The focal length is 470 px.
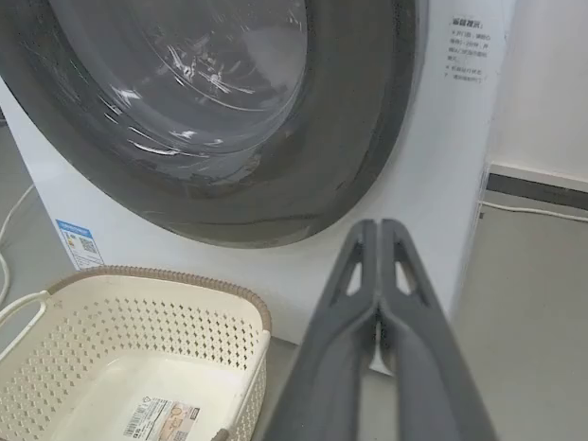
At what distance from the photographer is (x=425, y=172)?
1.346 ft

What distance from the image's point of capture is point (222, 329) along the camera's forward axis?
650 millimetres

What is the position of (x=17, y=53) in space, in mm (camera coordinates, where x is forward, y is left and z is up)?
(533, 295, 180)

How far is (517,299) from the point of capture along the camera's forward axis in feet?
2.429

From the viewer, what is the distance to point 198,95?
55.1 centimetres

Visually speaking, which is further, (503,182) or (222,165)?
(503,182)

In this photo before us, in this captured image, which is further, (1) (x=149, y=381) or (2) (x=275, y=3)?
(1) (x=149, y=381)

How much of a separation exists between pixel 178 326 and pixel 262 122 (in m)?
0.328

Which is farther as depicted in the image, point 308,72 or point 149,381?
point 149,381

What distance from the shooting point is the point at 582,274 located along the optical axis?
0.768 meters

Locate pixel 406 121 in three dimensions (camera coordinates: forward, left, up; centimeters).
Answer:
(39.1, -9.7, 8.6)

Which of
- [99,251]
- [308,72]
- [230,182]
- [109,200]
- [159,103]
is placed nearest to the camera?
[308,72]

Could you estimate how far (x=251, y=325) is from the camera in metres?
0.618

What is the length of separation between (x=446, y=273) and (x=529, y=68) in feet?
1.774

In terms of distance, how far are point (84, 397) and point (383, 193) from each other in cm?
50.7

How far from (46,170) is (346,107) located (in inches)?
19.87

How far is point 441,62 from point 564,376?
52.7 cm

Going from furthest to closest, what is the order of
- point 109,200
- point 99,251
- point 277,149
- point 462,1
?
point 99,251
point 109,200
point 277,149
point 462,1

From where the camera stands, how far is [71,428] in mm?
641

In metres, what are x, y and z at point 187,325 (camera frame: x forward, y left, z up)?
(0.672, 0.145, -0.144)

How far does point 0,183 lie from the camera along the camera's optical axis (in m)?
1.149

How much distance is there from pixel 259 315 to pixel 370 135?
297 mm

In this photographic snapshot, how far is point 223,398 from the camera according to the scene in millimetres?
648
